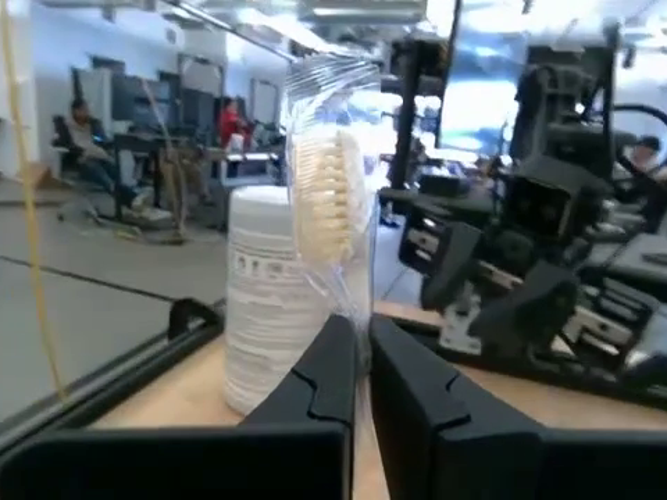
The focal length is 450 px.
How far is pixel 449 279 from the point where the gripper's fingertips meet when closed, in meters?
0.206

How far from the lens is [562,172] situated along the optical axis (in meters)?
0.315

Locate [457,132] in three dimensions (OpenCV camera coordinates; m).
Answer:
(0.298, -0.282, 1.093)

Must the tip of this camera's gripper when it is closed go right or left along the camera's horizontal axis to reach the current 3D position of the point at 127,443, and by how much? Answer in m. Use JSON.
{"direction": "left", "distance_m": 0.022}

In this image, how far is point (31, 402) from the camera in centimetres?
171.5

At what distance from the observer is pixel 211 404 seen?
0.438 m

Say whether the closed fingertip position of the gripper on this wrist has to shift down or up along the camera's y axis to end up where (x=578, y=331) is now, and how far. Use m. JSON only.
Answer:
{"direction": "down", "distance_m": 0.036}

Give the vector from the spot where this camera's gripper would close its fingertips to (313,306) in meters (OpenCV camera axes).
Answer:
(-0.025, 0.031, 0.297)

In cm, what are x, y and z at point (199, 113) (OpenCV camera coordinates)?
(-139.3, -142.1, 463.2)

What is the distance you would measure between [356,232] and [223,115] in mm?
4986

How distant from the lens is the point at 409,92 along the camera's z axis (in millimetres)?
1192

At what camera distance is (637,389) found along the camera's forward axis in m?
0.528

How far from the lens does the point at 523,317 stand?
298 millimetres

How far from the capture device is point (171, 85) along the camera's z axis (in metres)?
4.564

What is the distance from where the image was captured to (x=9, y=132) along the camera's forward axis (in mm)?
4784

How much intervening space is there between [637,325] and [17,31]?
5870 mm

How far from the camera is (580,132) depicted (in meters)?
0.355

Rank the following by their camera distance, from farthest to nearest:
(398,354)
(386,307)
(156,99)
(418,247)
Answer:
(156,99)
(386,307)
(418,247)
(398,354)

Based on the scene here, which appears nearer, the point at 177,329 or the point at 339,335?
the point at 339,335

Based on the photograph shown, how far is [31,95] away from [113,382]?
5428mm

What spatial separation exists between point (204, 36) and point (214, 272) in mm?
2946

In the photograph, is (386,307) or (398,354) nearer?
(398,354)

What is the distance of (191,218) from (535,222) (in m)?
4.555

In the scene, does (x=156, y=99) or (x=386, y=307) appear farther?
(x=156, y=99)

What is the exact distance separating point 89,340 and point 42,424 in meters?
2.157

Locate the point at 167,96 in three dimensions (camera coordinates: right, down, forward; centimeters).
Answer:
(-169.8, -156.9, 454.3)

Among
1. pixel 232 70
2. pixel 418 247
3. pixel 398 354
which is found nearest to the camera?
pixel 398 354
